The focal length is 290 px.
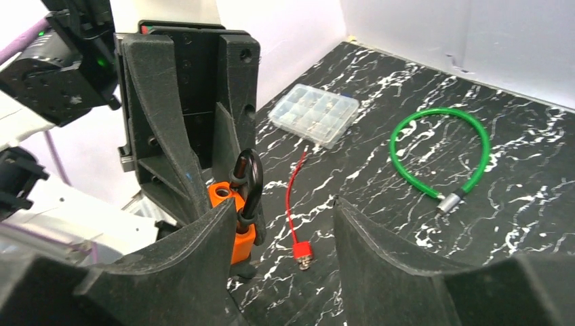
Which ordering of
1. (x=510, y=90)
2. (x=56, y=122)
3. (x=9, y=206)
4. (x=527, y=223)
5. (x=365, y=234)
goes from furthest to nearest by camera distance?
(x=510, y=90)
(x=527, y=223)
(x=9, y=206)
(x=56, y=122)
(x=365, y=234)

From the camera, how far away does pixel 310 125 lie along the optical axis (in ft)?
2.361

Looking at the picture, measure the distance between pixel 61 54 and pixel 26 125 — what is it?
113 mm

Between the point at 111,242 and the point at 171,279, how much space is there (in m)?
0.484

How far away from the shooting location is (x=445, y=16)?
0.641 metres

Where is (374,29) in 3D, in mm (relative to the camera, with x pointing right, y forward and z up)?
(249, 841, 392)

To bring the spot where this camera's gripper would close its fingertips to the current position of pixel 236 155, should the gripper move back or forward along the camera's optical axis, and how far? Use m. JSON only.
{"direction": "forward", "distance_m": 0.026}

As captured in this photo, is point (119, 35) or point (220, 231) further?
point (119, 35)

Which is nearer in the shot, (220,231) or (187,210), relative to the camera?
(220,231)

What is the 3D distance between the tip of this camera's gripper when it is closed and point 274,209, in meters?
0.506

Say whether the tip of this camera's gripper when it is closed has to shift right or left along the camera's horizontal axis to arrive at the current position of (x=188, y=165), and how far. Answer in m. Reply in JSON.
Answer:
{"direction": "left", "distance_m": 0.045}

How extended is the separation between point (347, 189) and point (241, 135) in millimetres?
469

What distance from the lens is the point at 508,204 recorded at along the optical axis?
0.493 m

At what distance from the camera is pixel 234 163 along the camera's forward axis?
0.579ft

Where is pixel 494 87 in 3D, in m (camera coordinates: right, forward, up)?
(0.464, 0.653, 0.175)

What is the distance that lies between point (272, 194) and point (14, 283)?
25.35 inches

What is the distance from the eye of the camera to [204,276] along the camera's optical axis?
89 mm

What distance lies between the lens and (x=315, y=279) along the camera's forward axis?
528 mm

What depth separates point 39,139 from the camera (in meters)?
0.622

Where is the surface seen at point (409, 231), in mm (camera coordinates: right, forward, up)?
(218, 523, -116)

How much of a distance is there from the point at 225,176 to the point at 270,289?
412 millimetres

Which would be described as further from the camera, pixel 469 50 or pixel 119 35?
pixel 469 50

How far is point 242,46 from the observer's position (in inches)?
6.58

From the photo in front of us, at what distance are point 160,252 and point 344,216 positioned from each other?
0.226ft

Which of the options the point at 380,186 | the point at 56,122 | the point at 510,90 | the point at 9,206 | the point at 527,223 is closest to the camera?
the point at 56,122

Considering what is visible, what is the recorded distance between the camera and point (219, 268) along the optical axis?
10.7 centimetres

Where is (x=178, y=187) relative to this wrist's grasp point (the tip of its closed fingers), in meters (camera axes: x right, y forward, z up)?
(-0.056, 0.021, 0.005)
